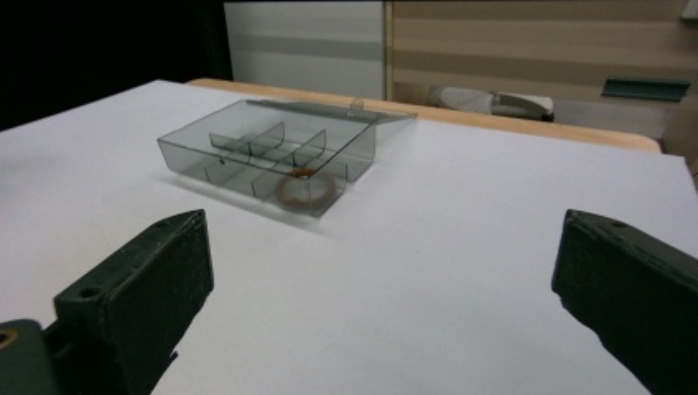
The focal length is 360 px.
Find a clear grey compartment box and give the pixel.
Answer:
(269, 152)

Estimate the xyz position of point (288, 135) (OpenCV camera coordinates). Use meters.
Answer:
(-0.070, -0.072, 0.420)

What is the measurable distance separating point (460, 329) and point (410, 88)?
1.608 meters

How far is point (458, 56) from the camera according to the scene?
1387 millimetres

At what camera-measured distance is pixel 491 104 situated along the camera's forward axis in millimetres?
1865

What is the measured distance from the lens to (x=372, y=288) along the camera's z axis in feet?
0.772

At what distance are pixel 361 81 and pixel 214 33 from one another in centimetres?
64.5

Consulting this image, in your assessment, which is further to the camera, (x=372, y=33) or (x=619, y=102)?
(x=372, y=33)

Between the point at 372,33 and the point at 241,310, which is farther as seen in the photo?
the point at 372,33

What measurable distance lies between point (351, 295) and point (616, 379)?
0.145 metres

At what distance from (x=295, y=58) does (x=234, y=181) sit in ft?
4.920

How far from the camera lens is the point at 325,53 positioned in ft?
5.248

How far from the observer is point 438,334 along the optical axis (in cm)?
20.4

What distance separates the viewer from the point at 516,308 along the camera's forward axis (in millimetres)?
216

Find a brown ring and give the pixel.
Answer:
(305, 191)

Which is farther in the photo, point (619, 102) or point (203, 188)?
point (619, 102)

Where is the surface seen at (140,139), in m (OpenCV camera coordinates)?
(-0.272, -0.076, 0.466)

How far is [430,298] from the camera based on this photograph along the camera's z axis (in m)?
0.226

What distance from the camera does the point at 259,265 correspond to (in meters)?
0.260
